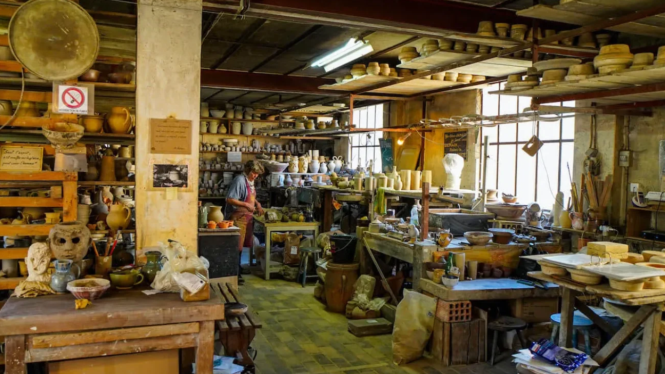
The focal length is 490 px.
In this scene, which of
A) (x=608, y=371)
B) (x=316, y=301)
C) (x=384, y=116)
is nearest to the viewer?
(x=608, y=371)

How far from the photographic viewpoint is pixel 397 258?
610 centimetres

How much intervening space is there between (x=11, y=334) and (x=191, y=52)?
2360 millimetres

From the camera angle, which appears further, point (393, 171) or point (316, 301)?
point (393, 171)

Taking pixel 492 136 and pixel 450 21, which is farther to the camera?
pixel 492 136

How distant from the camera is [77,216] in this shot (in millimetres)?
3911

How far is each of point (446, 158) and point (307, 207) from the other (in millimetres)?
4237

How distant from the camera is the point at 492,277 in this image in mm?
5485

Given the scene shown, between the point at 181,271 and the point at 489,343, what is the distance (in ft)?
11.1

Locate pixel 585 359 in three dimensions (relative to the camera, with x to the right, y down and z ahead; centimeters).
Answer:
(159, 109, 320)

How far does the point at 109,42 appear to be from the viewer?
620 centimetres

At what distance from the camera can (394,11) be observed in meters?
4.65

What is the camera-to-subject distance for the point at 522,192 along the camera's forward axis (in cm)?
784

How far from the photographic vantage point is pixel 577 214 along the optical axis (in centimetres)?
608

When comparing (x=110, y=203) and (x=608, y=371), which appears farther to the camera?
(x=110, y=203)

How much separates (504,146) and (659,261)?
15.1ft

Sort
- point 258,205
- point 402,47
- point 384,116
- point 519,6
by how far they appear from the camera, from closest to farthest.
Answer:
point 519,6 < point 402,47 < point 258,205 < point 384,116

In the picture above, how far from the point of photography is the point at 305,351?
5.12 meters

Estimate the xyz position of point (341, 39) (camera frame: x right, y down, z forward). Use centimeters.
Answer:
(11, -189, 633)

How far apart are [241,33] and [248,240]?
13.5 feet

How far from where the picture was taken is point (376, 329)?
5726 mm

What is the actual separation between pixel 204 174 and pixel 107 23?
8174 mm

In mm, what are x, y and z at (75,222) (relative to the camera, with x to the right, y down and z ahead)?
(-1860, 258, 3490)
